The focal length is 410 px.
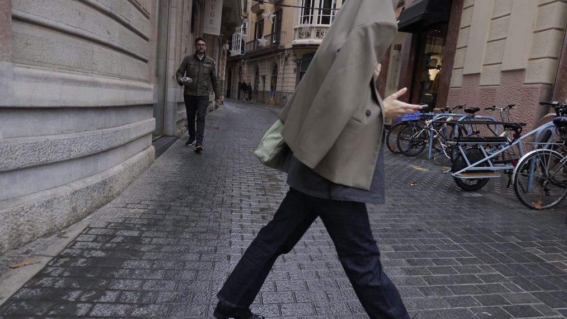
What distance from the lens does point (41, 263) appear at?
114 inches

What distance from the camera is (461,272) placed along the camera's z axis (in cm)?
328

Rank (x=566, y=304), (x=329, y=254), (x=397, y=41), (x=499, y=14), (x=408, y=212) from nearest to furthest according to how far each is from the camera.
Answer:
(x=566, y=304)
(x=329, y=254)
(x=408, y=212)
(x=499, y=14)
(x=397, y=41)

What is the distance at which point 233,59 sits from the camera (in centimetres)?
5041

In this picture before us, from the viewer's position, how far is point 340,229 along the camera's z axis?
1.98 meters

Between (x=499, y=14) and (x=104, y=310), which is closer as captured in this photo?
(x=104, y=310)

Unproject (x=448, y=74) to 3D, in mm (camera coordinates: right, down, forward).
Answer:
(4519, -2335, 11172)

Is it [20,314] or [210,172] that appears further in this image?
[210,172]

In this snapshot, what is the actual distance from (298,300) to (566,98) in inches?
281

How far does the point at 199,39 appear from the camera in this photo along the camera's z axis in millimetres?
7998

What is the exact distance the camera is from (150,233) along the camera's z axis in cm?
367

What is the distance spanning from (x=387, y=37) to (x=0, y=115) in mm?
2690

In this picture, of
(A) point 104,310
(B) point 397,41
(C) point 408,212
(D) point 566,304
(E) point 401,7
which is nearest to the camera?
(E) point 401,7

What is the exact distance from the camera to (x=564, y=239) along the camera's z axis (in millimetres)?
4262

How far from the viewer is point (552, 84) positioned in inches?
303

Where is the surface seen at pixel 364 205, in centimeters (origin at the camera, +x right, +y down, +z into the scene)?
(39, 23, 199)

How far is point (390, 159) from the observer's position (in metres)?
9.07

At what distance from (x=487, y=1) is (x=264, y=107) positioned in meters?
22.5

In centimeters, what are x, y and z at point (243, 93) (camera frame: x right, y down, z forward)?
(-423, -696, 4317)

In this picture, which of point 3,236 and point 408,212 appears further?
point 408,212

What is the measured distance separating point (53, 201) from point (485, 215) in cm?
472

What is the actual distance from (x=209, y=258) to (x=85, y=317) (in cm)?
106

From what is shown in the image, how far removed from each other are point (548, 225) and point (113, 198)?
4.99 m
